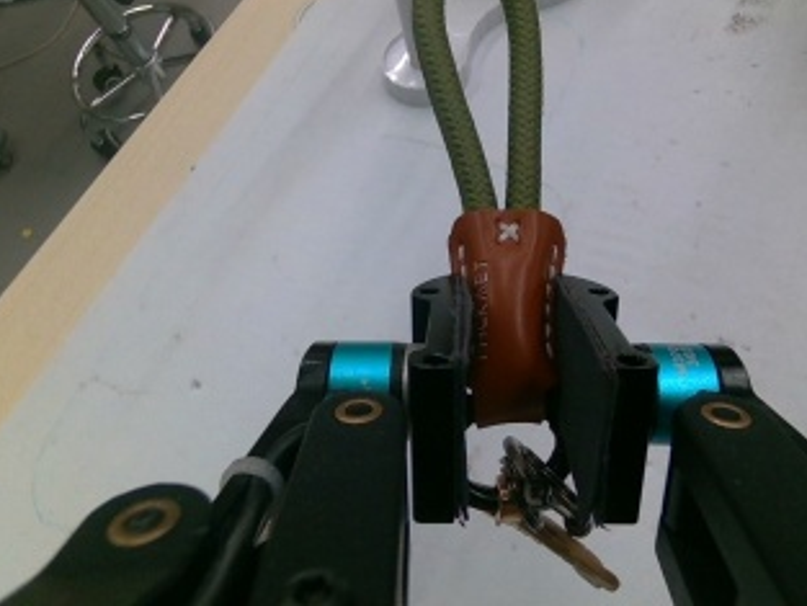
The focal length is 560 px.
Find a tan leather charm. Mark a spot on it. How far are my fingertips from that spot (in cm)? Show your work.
Where the fingertips would meet: at (504, 333), depth ≈ 11.4 cm
Tan leather charm: at (506, 243), depth ≈ 11.8 cm
Forward = object depth − fingertip depth = 11.8 − 11.4 = 0.4 cm
Right of the fingertips ≈ 0.1 cm
Down from the fingertips ≈ -1.9 cm
Distance = √(forward² + right² + down²) = √(0.4² + 0.1² + (-1.9)²) = 1.9 cm
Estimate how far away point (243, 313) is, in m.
0.322
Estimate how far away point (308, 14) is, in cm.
41.3
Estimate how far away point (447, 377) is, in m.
0.079
